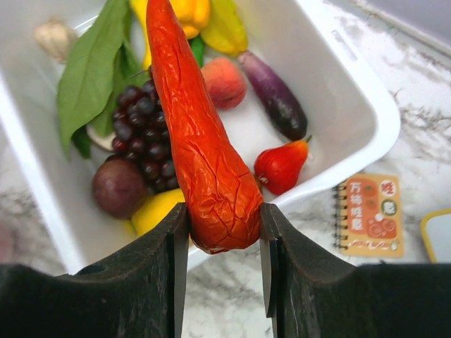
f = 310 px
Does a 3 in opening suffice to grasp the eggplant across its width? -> yes
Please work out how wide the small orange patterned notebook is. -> Around 3.3 in across.
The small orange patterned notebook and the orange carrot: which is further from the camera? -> The small orange patterned notebook.
